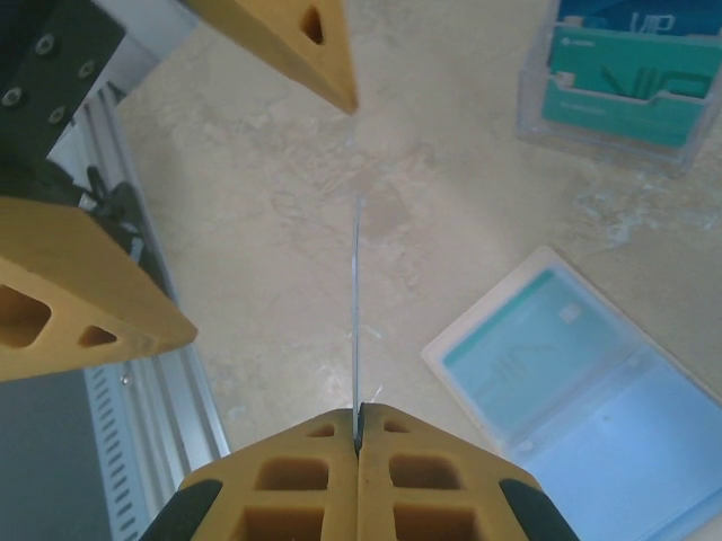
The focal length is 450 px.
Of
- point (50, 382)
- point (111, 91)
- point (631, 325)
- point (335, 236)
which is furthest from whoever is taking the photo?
point (111, 91)

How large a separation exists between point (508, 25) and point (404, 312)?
24.4cm

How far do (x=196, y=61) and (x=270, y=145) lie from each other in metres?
0.208

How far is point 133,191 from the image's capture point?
500 mm

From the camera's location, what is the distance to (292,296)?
35.6cm

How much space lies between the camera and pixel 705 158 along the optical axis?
0.841 ft

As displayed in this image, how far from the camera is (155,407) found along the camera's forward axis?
381mm

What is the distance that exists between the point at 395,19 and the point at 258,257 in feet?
0.830

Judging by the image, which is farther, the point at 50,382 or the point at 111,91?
the point at 111,91

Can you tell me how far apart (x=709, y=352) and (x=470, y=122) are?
21.1cm

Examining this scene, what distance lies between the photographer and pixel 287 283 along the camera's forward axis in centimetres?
36.3

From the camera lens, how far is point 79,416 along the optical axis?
422mm

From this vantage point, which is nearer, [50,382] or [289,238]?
[289,238]

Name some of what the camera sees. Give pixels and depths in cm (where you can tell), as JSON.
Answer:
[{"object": "card holder", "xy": [632, 452], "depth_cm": 22.2}, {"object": "clear box", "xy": [536, 95]}]

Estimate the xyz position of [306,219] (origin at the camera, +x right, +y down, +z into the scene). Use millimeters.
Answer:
(-44, -41, 376)

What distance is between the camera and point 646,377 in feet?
0.756

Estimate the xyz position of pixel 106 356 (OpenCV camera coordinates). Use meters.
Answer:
(-0.051, 0.018, 0.089)

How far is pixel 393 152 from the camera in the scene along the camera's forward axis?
35.9 cm
